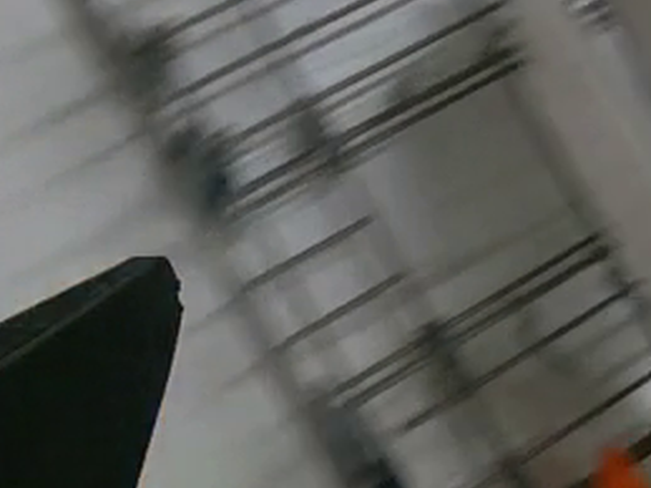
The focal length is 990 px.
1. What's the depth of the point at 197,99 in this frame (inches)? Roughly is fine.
18 inches.
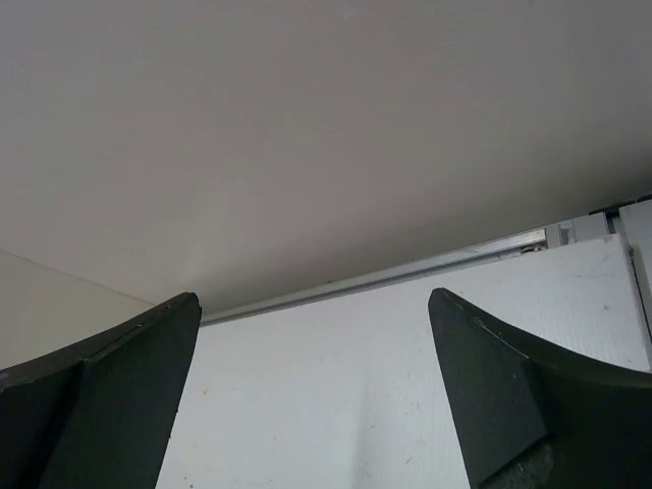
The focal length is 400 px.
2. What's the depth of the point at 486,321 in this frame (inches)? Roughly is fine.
4 inches.
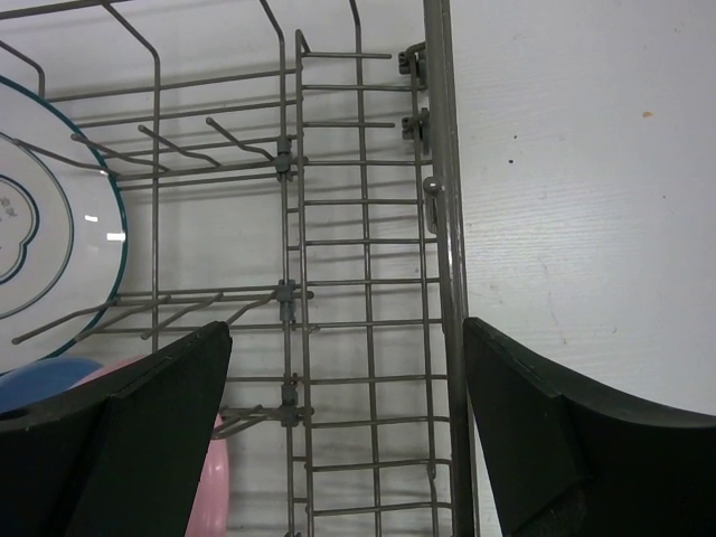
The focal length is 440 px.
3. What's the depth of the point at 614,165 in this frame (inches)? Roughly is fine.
13 inches.
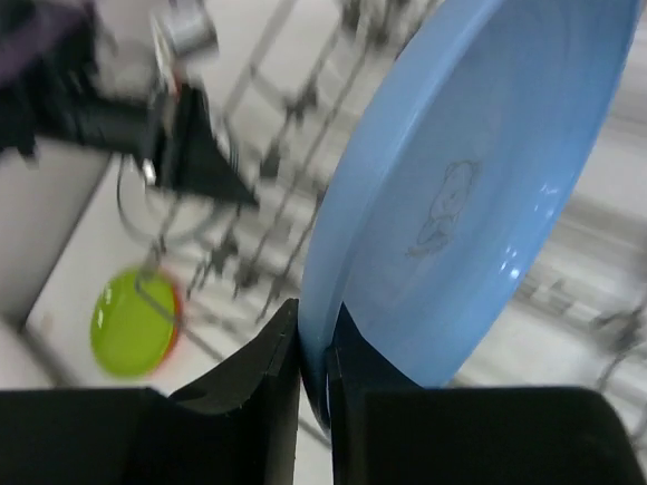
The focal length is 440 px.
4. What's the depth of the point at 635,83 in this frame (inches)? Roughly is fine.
16 inches.
